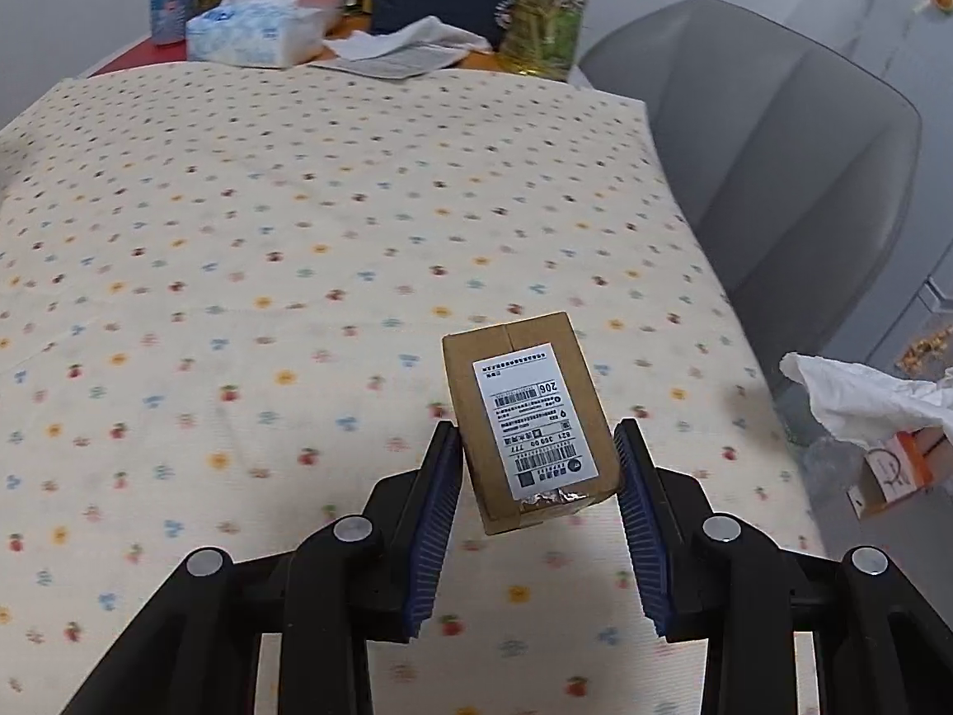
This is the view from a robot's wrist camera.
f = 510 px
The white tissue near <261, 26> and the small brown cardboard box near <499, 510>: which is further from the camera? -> The white tissue.
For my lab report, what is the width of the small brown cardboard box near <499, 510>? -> 3 centimeters.
